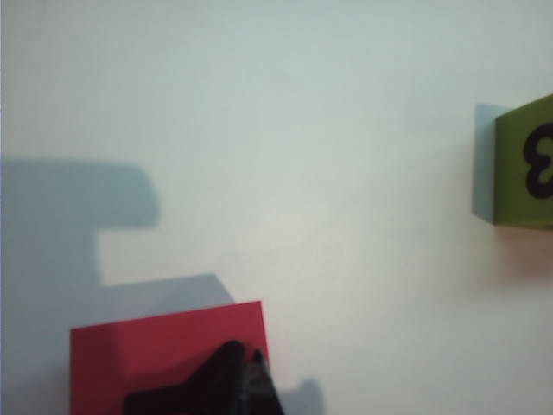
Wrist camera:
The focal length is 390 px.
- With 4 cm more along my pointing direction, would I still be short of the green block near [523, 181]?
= Yes
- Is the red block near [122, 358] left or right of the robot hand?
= left
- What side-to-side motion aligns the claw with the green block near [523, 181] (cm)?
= right by 11.0
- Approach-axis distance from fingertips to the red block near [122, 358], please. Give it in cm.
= 0.6
